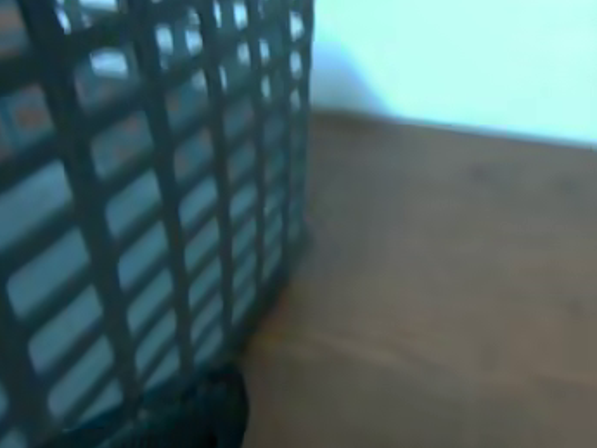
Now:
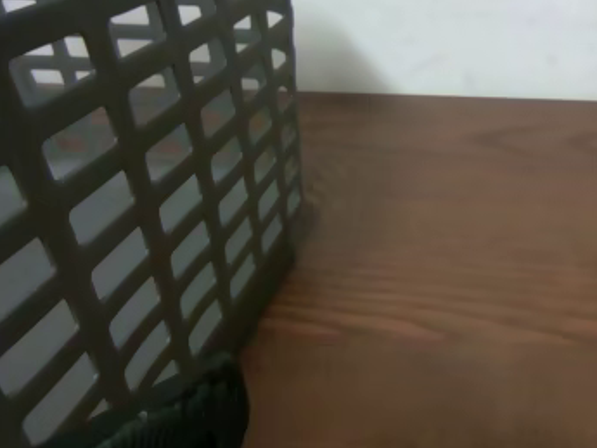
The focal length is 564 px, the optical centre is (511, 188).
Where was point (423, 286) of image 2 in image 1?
[406, 317]
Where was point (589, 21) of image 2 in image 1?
[583, 70]
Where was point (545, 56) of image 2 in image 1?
[539, 97]
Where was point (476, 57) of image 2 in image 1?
[473, 92]
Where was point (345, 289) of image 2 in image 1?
[333, 314]
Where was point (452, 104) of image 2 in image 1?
[446, 134]
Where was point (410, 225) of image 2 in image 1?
[398, 255]
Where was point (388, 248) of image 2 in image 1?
[376, 276]
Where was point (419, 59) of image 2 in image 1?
[419, 88]
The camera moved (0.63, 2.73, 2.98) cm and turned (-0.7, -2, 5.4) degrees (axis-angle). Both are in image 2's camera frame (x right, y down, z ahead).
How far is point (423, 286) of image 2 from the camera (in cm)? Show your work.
Match in image 1: (406, 317)
Lens distortion: small
With the camera's turn undone = (406, 317) rotated by (0.7, 2, -5.4) degrees = (439, 317)
Shift in y = 317 - 286 = 31 px
Pixels from centre = 317 - 188 = 129 px
Depth = (focal length * move down - pixels from centre * move ahead) / shift = (564 * 2.73 - 129 * 2.98) / 31 = (1539.72 - 384.42) / 31 = 1155.3 / 31 = 37.3 cm
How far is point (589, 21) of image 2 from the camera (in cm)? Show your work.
Match in image 1: (583, 70)
Lens distortion: small
With the camera's turn undone = (583, 70) rotated by (0.7, 2, -5.4) degrees = (591, 55)
Shift in y = 55 - 21 = 34 px
Pixels from centre = 55 - 188 = -133 px
Depth = (focal length * move down - pixels from centre * move ahead) / shift = (564 * 2.73 - (-133) * 2.98) / 34 = (1539.72 - (-396.34)) / 34 = 1936.06 / 34 = 56.9 cm
